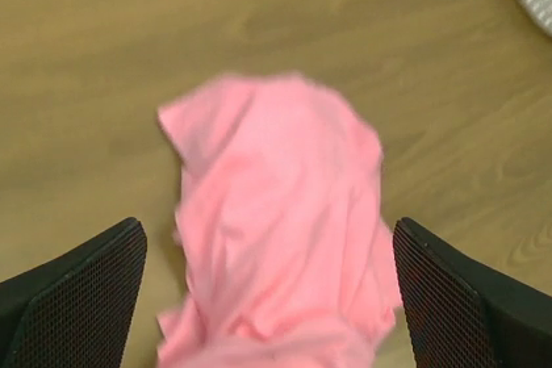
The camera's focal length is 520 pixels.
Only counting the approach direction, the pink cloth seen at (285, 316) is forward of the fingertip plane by 1.6 in.
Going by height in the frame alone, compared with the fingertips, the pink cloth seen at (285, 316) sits lower.
